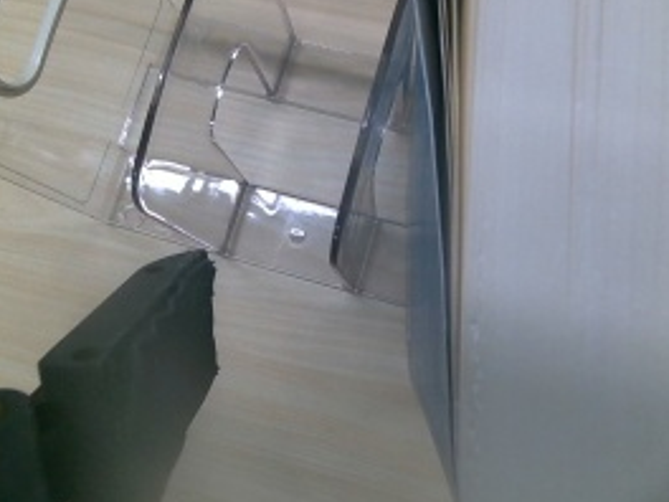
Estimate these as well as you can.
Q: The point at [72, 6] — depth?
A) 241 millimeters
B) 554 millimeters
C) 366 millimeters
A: C
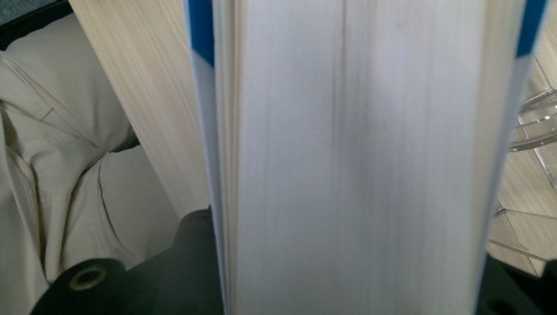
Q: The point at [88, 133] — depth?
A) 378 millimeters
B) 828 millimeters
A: A
